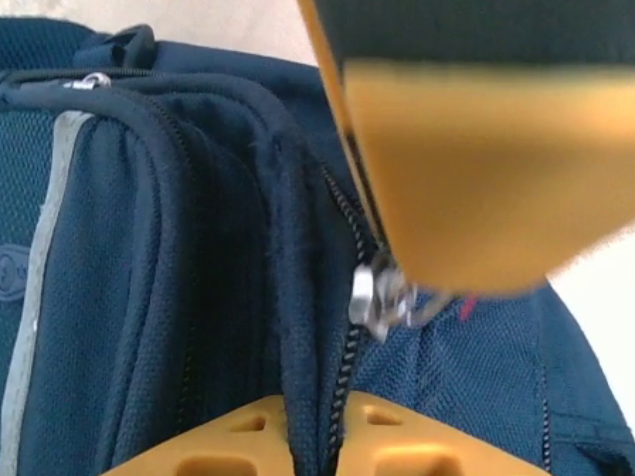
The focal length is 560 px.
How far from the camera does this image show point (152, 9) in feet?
1.119

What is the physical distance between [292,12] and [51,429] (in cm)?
27.2

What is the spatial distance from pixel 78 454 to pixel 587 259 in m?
0.211

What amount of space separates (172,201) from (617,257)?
20.6 cm

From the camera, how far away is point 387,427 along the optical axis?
78 mm

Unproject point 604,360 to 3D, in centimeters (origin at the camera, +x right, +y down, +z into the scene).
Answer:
(11.4, 4.9, 22.3)

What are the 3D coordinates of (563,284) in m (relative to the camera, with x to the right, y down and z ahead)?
(0.104, 0.019, 0.237)

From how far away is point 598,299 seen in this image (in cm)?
23.2

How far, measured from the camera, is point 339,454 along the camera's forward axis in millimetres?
72

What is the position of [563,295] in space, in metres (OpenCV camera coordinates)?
(0.103, 0.024, 0.235)

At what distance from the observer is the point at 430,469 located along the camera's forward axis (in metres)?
0.072

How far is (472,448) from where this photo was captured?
0.071 m

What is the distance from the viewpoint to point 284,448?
0.073 meters

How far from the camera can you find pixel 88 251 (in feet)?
0.358

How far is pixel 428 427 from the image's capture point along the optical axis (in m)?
0.077

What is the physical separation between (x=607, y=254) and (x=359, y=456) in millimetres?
206
